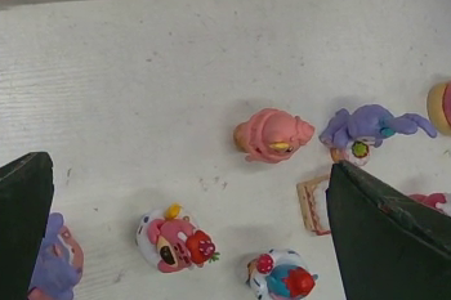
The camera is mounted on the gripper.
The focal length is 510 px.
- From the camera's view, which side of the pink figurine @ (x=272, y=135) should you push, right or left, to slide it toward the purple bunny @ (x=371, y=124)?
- left
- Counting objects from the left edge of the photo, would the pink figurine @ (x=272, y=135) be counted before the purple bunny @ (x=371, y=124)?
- yes
